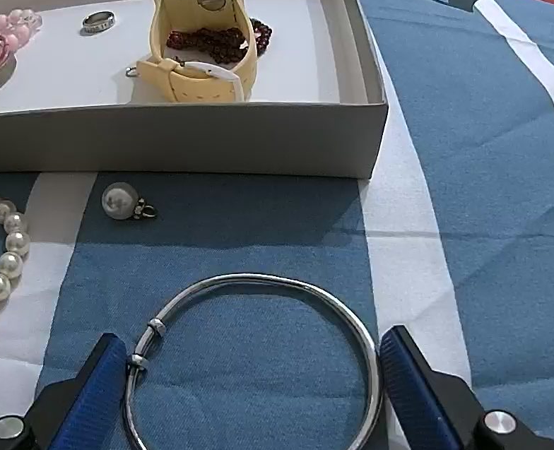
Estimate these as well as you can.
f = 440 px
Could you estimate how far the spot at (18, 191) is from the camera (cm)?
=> It's roughly 16.0 centimetres from the lens.
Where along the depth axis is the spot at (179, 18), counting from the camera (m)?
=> About 0.209 metres.
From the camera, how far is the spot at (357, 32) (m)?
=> 0.190 metres from the camera.
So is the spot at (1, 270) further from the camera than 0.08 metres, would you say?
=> yes
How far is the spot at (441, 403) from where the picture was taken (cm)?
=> It's roughly 7.8 centimetres from the lens.
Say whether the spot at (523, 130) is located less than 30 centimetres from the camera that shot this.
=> yes
